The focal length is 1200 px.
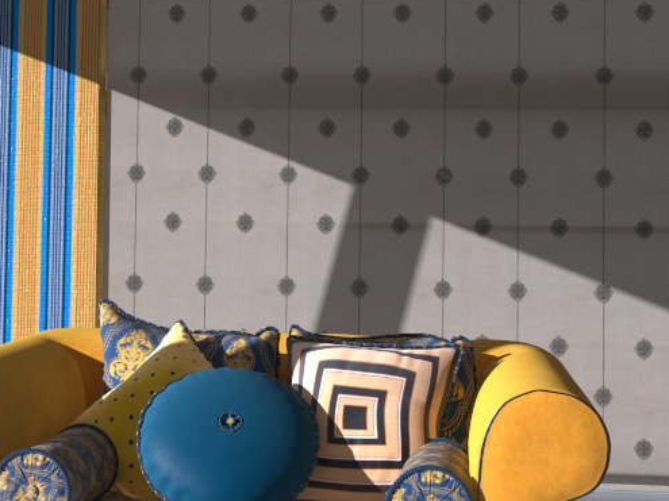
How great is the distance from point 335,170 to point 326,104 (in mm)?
286

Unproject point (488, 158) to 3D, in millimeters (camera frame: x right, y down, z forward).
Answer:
(646, -388, 5046)

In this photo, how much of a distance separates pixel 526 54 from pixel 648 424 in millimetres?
1607

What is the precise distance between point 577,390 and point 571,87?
2248 mm

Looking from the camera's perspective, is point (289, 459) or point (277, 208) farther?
point (277, 208)

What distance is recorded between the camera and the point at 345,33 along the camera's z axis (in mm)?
5067

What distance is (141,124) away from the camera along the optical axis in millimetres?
5142

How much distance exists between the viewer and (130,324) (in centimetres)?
364

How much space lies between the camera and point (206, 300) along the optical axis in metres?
5.15

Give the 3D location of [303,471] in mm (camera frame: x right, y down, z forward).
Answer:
(-80, 565, 3122)

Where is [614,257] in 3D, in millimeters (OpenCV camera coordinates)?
(1157, 24, 5024)

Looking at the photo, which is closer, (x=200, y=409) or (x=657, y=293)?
(x=200, y=409)

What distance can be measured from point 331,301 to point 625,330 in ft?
3.99

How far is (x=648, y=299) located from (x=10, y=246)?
2.71 m

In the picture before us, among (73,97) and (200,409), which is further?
(73,97)

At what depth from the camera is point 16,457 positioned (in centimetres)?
302

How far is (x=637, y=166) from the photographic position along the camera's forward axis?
501 centimetres

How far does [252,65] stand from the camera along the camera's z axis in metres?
5.10

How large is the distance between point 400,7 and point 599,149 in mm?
1022

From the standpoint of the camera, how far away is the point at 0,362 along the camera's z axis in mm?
3327

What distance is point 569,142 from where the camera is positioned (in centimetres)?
502
